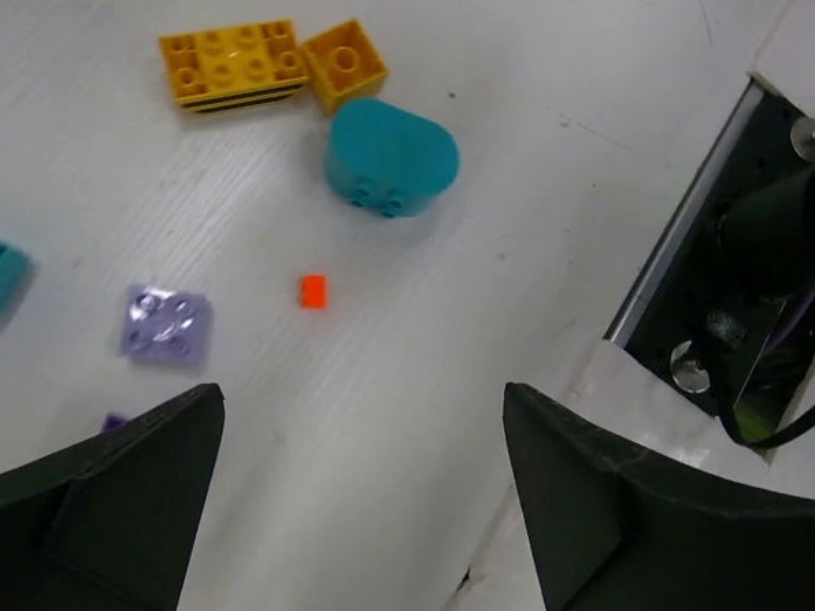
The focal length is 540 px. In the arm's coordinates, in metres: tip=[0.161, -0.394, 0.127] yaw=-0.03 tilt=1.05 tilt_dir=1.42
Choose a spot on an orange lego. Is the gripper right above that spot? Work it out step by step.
Orange lego: pixel (314, 287)
Spot straight below the gripper: (321, 403)
Offset right in the image ≈ -0.006 m
Offset up in the image ≈ 0.055 m
Image right, in the arm's axes = (cos(yaw), sin(yaw)) = (cos(-0.03), sin(-0.03)) = (1.000, -0.030)
Image up, in the arm's axes = (-sin(yaw), cos(yaw)) = (0.030, 1.000)
Move = offset right × image right + offset up × image up = -0.006 × (1.000, -0.030) + 0.055 × (0.030, 1.000) = (-0.004, 0.055) m
New position = tip + move = (0.161, -0.394) + (-0.004, 0.055) = (0.157, -0.339) m
Length of the move = √((-0.004)² + 0.055²) = 0.055 m
Lined up (within 0.02 m)? 0.055 ≥ 0.02, so no
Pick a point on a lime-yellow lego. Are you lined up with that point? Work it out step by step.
Lime-yellow lego: pixel (237, 67)
Spot straight below the gripper: (321, 403)
Offset right in the image ≈ -0.044 m
Offset up in the image ≈ 0.153 m
Image right, in the arm's axes = (cos(yaw), sin(yaw)) = (cos(-0.03), sin(-0.03)) = (1.000, -0.030)
Image up, in the arm's axes = (-sin(yaw), cos(yaw)) = (0.030, 1.000)
Move = offset right × image right + offset up × image up = -0.044 × (1.000, -0.030) + 0.153 × (0.030, 1.000) = (-0.039, 0.154) m
New position = tip + move = (0.161, -0.394) + (-0.039, 0.154) = (0.122, -0.240) m
Length of the move = √((-0.039)² + 0.154²) = 0.159 m
Lined up (within 0.02 m)? 0.159 ≥ 0.02, so no
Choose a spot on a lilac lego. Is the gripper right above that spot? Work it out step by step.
Lilac lego: pixel (165, 322)
Spot straight below the gripper: (321, 403)
Offset right in the image ≈ -0.070 m
Offset up in the image ≈ 0.034 m
Image right, in the arm's axes = (cos(yaw), sin(yaw)) = (cos(-0.03), sin(-0.03)) = (1.000, -0.030)
Image up, in the arm's axes = (-sin(yaw), cos(yaw)) = (0.030, 1.000)
Move = offset right × image right + offset up × image up = -0.070 × (1.000, -0.030) + 0.034 × (0.030, 1.000) = (-0.069, 0.036) m
New position = tip + move = (0.161, -0.394) + (-0.069, 0.036) = (0.092, -0.358) m
Length of the move = √((-0.069)² + 0.036²) = 0.078 m
Lined up (within 0.02 m)? 0.078 ≥ 0.02, so no
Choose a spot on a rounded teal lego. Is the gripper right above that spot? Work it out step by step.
Rounded teal lego: pixel (391, 158)
Spot straight below the gripper: (321, 403)
Offset right in the image ≈ 0.027 m
Offset up in the image ≈ 0.111 m
Image right, in the arm's axes = (cos(yaw), sin(yaw)) = (cos(-0.03), sin(-0.03)) = (1.000, -0.030)
Image up, in the arm's axes = (-sin(yaw), cos(yaw)) = (0.030, 1.000)
Move = offset right × image right + offset up × image up = 0.027 × (1.000, -0.030) + 0.111 × (0.030, 1.000) = (0.030, 0.110) m
New position = tip + move = (0.161, -0.394) + (0.030, 0.110) = (0.191, -0.284) m
Length of the move = √(0.030² + 0.110²) = 0.114 m
Lined up (within 0.02 m)? 0.114 ≥ 0.02, so no
